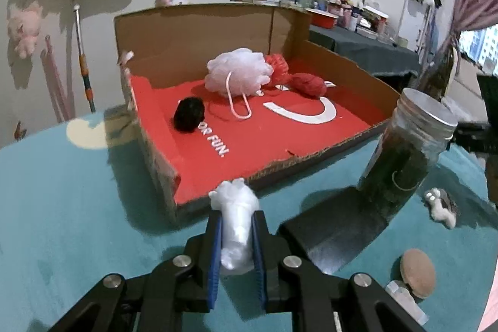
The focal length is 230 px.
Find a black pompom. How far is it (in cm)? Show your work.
Position in the image: (189, 112)
Edge pixels: (174, 114), (204, 114)
Size in the image = 204 − 174 = 30 px
Actual size ≈ 3.5 cm
Distance = focal length × actual size / size in the image = 230 × 3.5 / 30 = 26.8 cm
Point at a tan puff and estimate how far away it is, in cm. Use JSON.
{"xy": [417, 273], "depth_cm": 13.7}
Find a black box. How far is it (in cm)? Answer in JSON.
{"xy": [330, 233], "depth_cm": 11.5}
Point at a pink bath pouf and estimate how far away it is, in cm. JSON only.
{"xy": [239, 71], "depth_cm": 29.7}
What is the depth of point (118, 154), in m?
0.238
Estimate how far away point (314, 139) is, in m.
0.280
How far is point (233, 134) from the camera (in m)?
0.273
